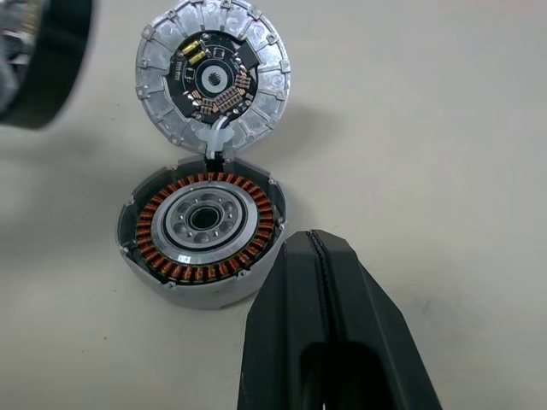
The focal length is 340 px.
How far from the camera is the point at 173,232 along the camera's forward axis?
0.186 meters

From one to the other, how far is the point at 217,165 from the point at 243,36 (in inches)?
3.13

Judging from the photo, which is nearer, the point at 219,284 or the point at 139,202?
the point at 219,284

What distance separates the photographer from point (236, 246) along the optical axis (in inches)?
7.13

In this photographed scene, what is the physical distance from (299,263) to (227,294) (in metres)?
0.106

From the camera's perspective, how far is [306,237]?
0.089m

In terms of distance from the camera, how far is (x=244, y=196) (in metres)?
0.203

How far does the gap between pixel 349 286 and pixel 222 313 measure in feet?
0.422

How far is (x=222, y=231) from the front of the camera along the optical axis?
7.44 inches

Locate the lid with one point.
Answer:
(214,80)

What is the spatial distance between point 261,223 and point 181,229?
1.76 inches

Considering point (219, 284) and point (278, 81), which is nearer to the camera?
point (219, 284)

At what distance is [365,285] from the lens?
0.069 metres

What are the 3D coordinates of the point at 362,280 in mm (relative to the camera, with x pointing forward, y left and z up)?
(70, -19, -16)

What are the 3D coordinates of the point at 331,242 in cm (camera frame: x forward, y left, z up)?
(8.4, -1.5, -0.9)

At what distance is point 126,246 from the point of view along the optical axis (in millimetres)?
179

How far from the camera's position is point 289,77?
0.208 metres
